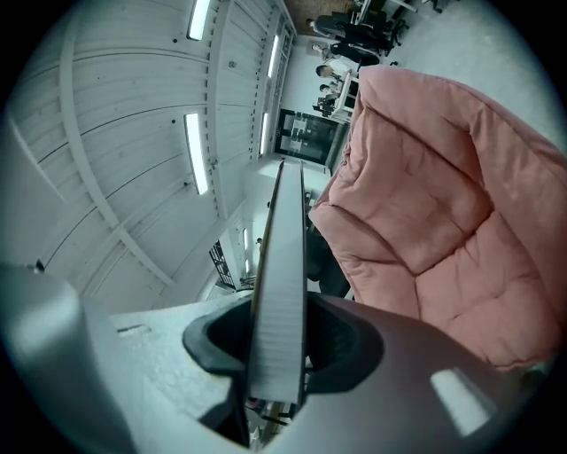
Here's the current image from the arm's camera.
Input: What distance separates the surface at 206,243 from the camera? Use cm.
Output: 297.3 centimeters
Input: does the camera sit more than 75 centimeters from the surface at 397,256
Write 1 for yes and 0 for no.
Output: 0
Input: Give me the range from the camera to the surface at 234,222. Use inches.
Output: 163.8 inches
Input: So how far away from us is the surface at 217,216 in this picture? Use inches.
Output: 139.2 inches
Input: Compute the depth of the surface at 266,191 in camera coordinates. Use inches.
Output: 164.2 inches
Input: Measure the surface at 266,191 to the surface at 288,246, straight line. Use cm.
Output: 426.1 centimeters
